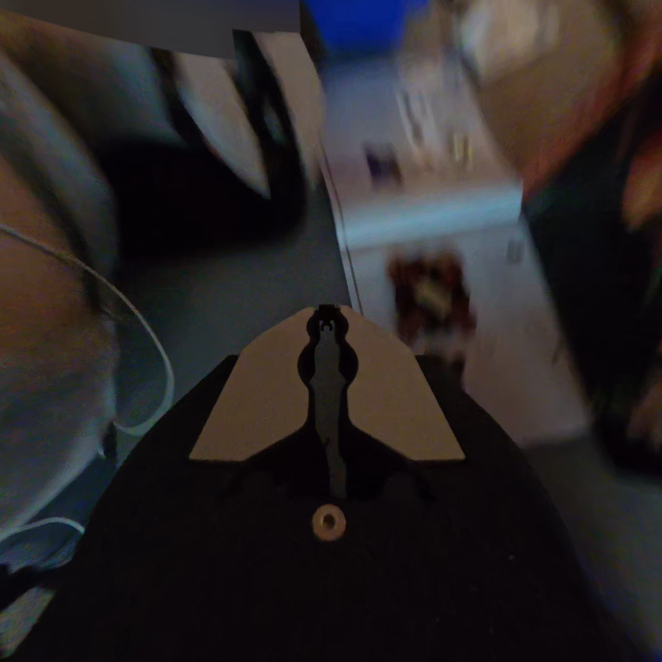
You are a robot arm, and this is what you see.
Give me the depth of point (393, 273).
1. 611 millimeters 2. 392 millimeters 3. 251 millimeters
3
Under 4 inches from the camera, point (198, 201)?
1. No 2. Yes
1
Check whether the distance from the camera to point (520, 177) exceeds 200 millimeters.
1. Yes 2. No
1
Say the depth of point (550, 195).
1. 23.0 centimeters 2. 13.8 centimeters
1
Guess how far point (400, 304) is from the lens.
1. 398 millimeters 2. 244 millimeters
2
